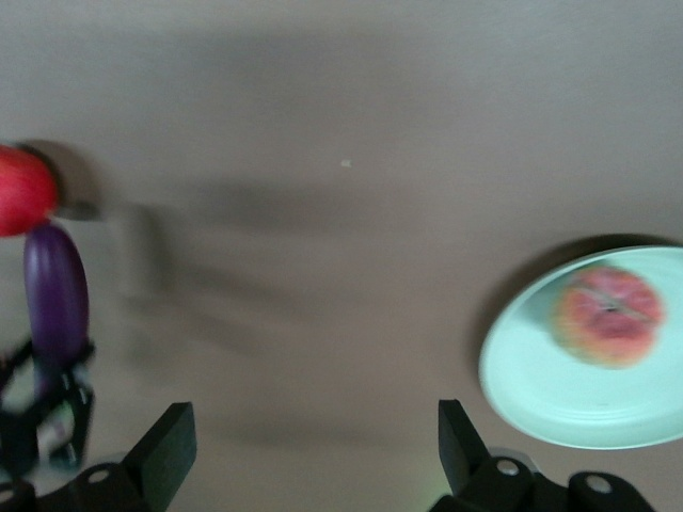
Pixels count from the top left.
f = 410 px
**Within the camera frame, is the fruit at (608, 315) situated up or down from the plate at (566, 400)?**
up

**Is the fruit at (608, 315) narrow enough to fit between gripper fingers opened all the way to 40 millimetres? True or false?**
false

